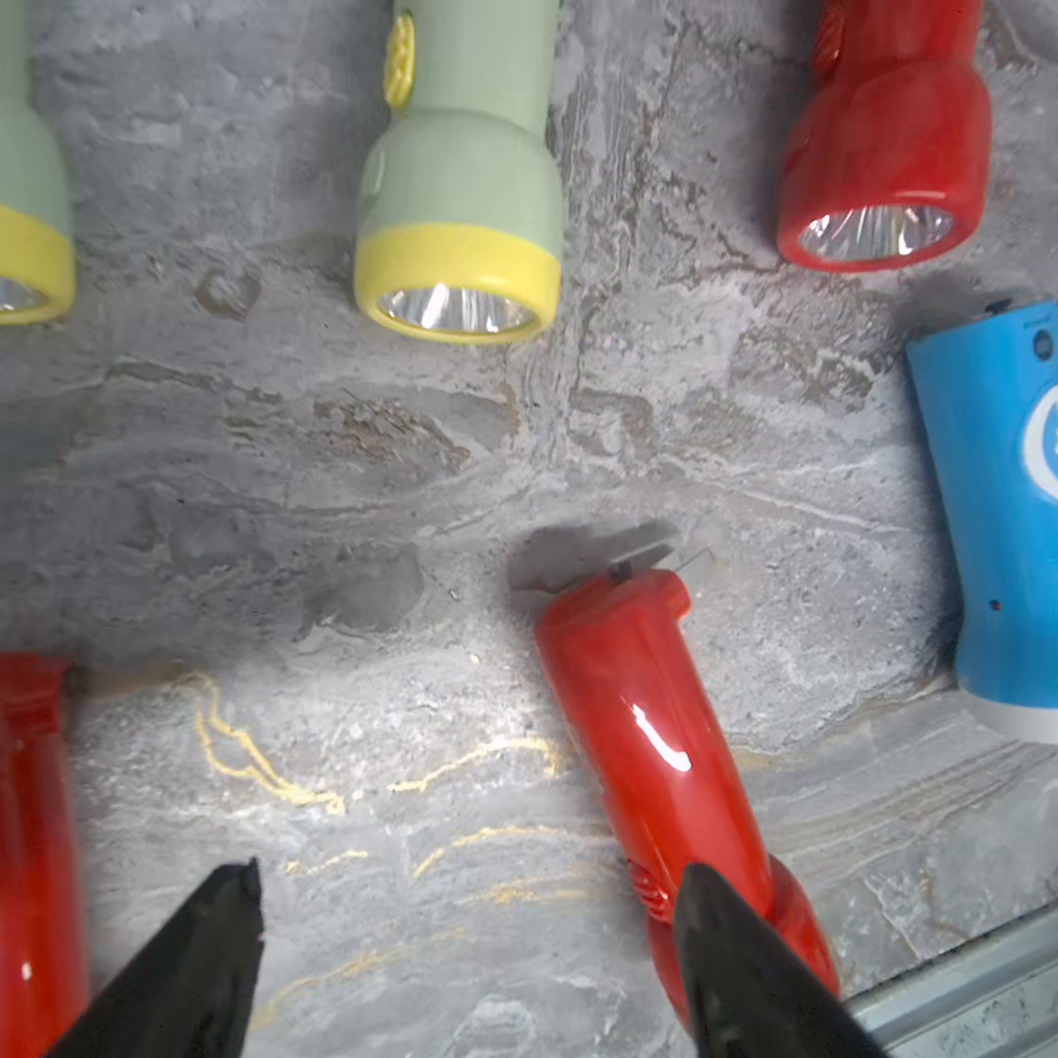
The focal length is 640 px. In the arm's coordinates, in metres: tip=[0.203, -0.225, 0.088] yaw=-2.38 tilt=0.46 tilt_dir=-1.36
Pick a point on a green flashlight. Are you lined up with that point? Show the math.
Green flashlight: at (458, 272)
Going straight down, the gripper lands at: (393, 713)
Offset right in the picture ≈ 0.008 m
Offset up in the picture ≈ 0.097 m
Picture right, in the arm's axes = (cos(yaw), sin(yaw)) = (cos(-2.38), sin(-2.38)) = (-0.724, -0.690)
Picture up, in the arm's axes = (-sin(yaw), cos(yaw)) = (0.690, -0.724)
Move = offset right · picture right + offset up · picture up = 0.008 · (-0.724, -0.690) + 0.097 · (0.690, -0.724) = (0.061, -0.076) m
Goal = tip + move = (0.203, -0.225) + (0.061, -0.076) = (0.264, -0.301) m
Distance to move = √(0.061² + (-0.076)²) = 0.097 m
Lined up (within 0.02 m)? 0.097 ≥ 0.02, so no
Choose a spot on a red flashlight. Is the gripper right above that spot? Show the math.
Red flashlight: at (884, 184)
Going straight down, the gripper lands at: (393, 713)
Offset right in the picture ≈ 0.113 m
Offset up in the picture ≈ 0.124 m
Picture right, in the arm's axes = (cos(yaw), sin(yaw)) = (cos(-2.38), sin(-2.38)) = (-0.724, -0.690)
Picture up, in the arm's axes = (-sin(yaw), cos(yaw)) = (0.690, -0.724)
Move = offset right · picture right + offset up · picture up = 0.113 · (-0.724, -0.690) + 0.124 · (0.690, -0.724) = (0.004, -0.168) m
Goal = tip + move = (0.203, -0.225) + (0.004, -0.168) = (0.207, -0.393) m
Distance to move = √(0.004² + (-0.168)²) = 0.168 m
Lined up (within 0.02 m)? 0.168 ≥ 0.02, so no
